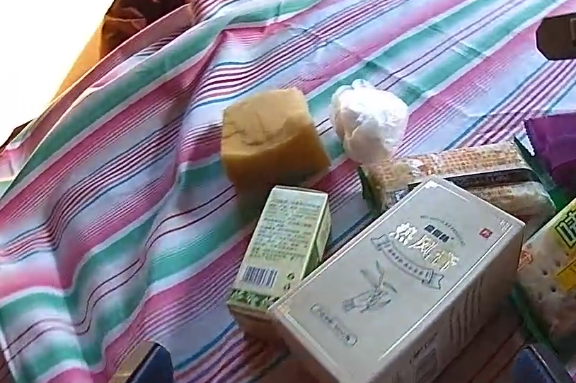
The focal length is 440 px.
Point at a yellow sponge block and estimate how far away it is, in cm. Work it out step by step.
Location: (271, 143)
Endpoints: (220, 157), (313, 123)
Span in the image = √((313 − 220)² + (157 − 123)²) = 99 px
True span ≈ 5.6 cm
Depth = focal length × true span / span in the image = 440 × 5.6 / 99 = 24.9 cm
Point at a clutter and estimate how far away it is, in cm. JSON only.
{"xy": [369, 116], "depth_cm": 22.1}
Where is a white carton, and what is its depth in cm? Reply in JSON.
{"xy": [393, 308], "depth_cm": 15.4}
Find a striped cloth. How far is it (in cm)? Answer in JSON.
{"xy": [102, 234], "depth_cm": 25.4}
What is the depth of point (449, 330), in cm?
16.3
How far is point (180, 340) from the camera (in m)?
0.206
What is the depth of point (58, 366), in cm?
19.5
